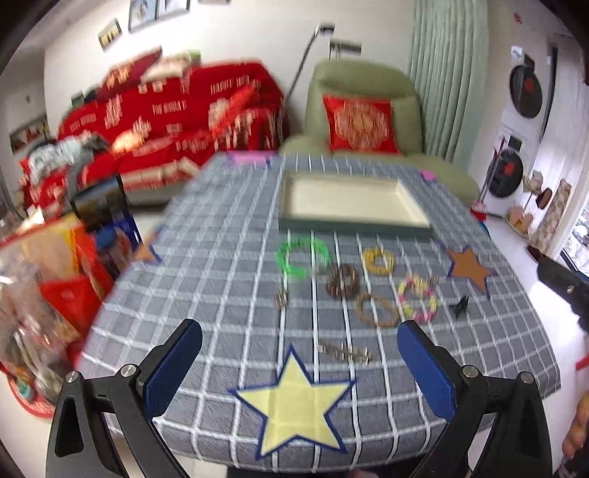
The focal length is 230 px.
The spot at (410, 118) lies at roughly 1243 millimetres from the camera.
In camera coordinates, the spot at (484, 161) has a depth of 1089 millimetres.
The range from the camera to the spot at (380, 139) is 1145 millimetres.
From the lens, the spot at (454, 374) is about 57 millimetres away.
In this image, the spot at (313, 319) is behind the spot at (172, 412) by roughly 106 millimetres.
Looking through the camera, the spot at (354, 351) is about 236 millimetres away.
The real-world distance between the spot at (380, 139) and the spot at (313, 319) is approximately 1181 millimetres.
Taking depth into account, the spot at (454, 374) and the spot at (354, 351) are 197 millimetres apart.
